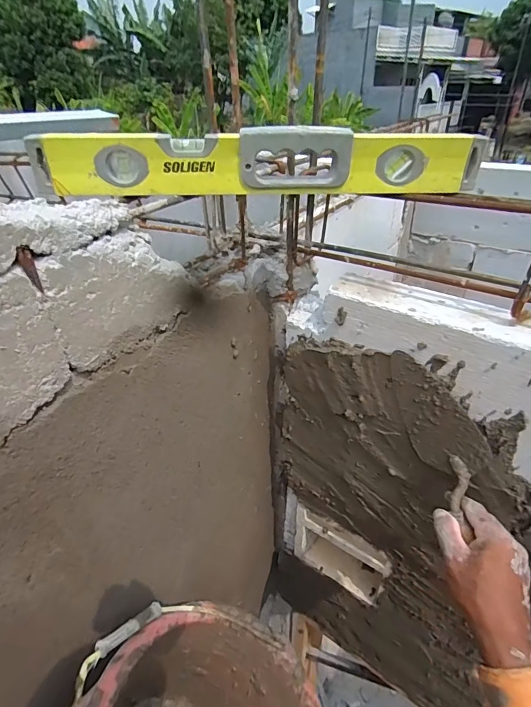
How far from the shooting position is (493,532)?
416mm

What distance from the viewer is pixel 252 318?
0.572m

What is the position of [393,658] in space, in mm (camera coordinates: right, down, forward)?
(257, 614, 815)

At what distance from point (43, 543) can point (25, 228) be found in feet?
0.922

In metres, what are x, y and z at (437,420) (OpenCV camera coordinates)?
(0.203, 0.079, 0.479)

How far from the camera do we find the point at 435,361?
1.513 ft

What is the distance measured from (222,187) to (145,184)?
0.253ft

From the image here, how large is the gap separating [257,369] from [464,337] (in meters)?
0.300

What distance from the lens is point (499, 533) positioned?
1.353ft

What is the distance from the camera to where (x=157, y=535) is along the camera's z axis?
52.8cm

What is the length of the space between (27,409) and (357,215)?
77.2 centimetres

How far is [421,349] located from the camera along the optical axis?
463 mm

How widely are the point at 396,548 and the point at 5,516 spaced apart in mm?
562

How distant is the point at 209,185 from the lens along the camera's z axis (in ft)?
1.358

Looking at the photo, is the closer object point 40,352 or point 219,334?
point 40,352

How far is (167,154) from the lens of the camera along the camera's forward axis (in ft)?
1.291

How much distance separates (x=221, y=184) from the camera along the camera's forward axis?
41.4cm

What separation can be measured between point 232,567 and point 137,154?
0.732 meters

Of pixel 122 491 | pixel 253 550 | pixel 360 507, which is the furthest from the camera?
pixel 253 550

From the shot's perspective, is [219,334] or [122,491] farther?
[219,334]

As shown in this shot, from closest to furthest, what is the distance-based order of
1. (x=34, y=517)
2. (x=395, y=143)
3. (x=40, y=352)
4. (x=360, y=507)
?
(x=40, y=352)
(x=34, y=517)
(x=395, y=143)
(x=360, y=507)

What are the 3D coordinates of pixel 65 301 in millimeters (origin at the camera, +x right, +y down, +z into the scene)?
(-160, -42, 325)

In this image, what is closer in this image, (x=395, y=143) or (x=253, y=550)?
(x=395, y=143)
